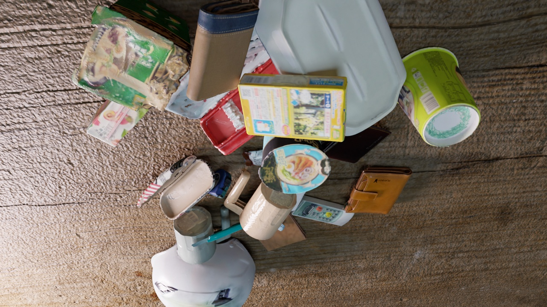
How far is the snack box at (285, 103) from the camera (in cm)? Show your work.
Endpoints: (240, 103), (346, 108)
Real size: about 14.2 cm
Size in pixels = sqrt((346 - 240)^2 + (108 - 103)^2) = 106 px
Focal length: about 390 px
Depth = focal length * real size / size in pixels = 390 * 14.2 / 106 = 52.2 cm
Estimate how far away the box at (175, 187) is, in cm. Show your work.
Endpoints: (140, 207), (198, 159)
Real size: about 14.0 cm
Size in pixels = sqrt((198 - 140)^2 + (207 - 159)^2) = 75 px
Depth = focal length * real size / size in pixels = 390 * 14.0 / 75 = 72.8 cm
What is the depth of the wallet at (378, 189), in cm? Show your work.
Endpoints: (345, 210), (411, 170)
Real size: about 16.0 cm
Size in pixels = sqrt((411 - 345)^2 + (210 - 170)^2) = 77 px
Depth = focal length * real size / size in pixels = 390 * 16.0 / 77 = 81.0 cm
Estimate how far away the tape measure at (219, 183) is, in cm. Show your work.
Endpoints: (224, 169), (217, 197)
Real size: about 5.4 cm
Size in pixels = sqrt((224 - 217)^2 + (197 - 169)^2) = 29 px
Depth = focal length * real size / size in pixels = 390 * 5.4 / 29 = 72.6 cm
